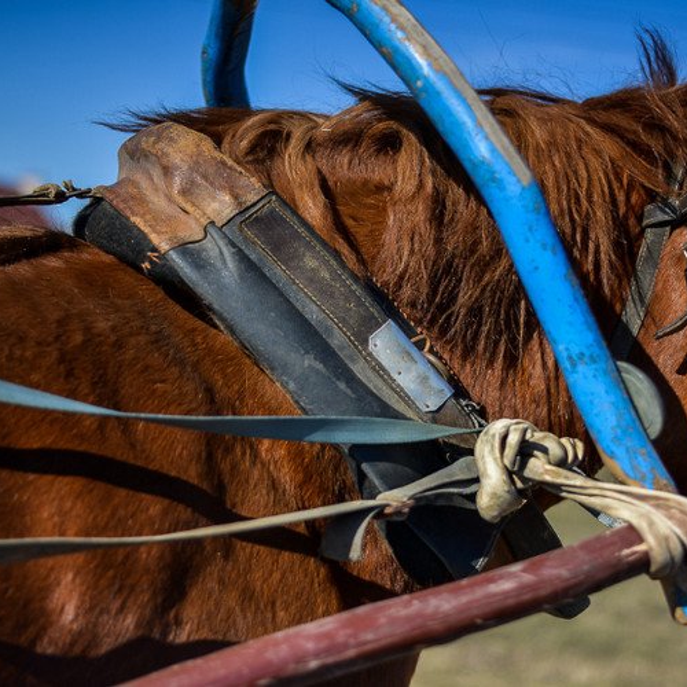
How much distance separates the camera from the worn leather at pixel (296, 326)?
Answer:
4.1 ft
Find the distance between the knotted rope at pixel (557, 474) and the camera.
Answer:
4.0 ft
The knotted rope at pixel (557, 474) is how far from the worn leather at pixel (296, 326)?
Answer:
0.9 ft
